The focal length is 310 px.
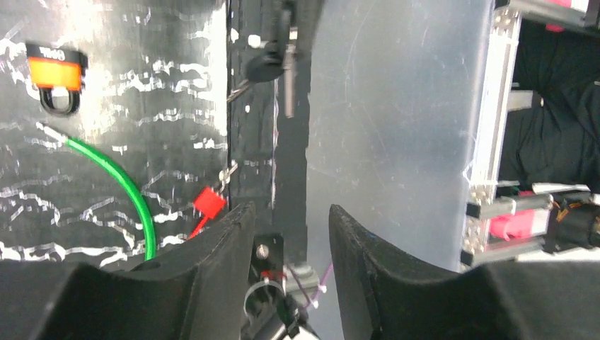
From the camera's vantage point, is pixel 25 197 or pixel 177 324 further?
pixel 25 197

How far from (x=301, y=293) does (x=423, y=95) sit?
16.01 inches

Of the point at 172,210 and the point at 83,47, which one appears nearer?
the point at 83,47

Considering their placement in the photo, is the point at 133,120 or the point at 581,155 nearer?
the point at 133,120

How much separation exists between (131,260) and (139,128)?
0.563ft

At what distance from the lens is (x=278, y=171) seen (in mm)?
458

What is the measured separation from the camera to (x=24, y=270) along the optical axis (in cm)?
3.3

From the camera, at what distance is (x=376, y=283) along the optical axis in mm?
61

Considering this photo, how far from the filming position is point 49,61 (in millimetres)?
309

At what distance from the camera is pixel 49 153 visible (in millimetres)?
342

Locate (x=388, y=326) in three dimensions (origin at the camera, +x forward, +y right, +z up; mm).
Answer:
(58, 18, -29)

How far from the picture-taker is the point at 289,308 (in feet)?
1.229

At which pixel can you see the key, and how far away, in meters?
[274, 62], 0.143 meters

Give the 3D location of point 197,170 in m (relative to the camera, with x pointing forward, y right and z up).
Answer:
(0.411, -0.131, 0.003)

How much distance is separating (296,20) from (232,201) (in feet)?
1.122

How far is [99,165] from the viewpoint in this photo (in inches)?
14.31

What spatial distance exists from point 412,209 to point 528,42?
600 millimetres

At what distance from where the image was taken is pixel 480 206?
25.07 inches
